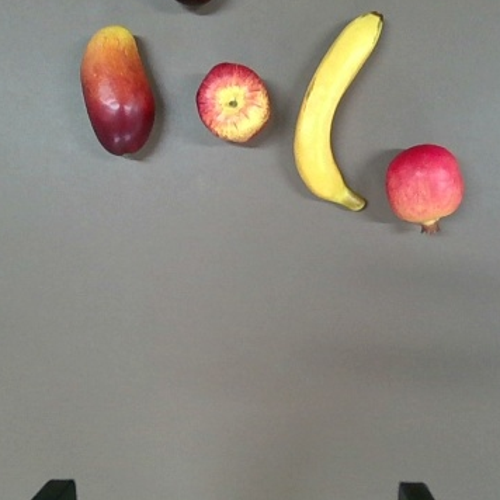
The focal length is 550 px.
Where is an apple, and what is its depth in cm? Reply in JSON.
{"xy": [233, 99], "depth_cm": 51.2}
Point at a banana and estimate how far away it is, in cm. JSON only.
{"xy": [353, 47], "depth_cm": 52.6}
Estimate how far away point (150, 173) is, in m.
0.59
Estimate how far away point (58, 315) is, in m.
0.63
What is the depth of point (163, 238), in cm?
60.7
